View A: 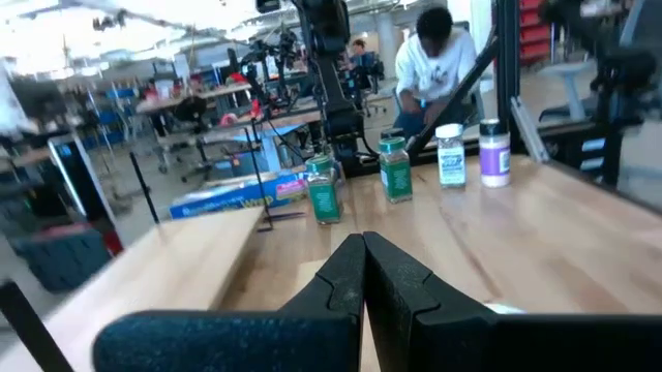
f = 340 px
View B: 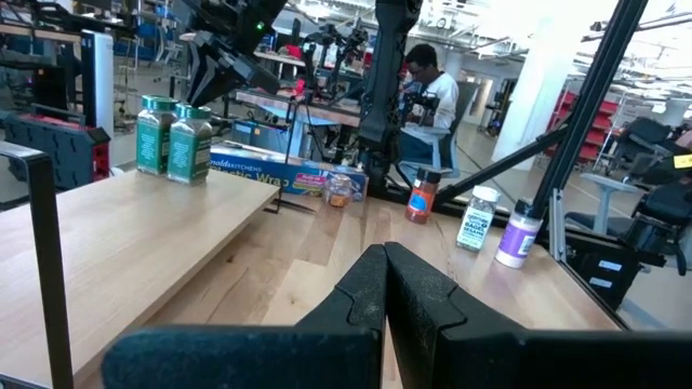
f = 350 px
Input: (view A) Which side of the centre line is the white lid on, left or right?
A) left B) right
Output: B) right
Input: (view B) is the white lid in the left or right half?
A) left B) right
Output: B) right
